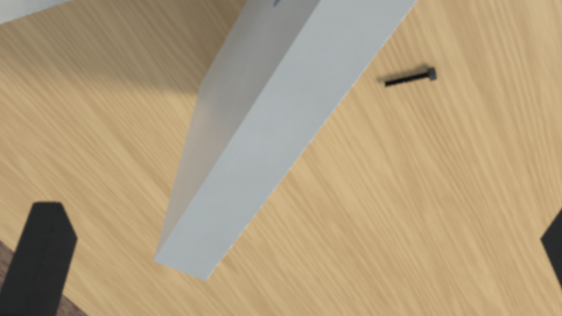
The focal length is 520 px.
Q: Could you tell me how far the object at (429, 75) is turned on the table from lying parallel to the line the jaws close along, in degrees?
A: 16°.
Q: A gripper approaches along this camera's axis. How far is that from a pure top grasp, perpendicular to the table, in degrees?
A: 37°.
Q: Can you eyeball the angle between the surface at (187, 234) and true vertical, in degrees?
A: 90°.
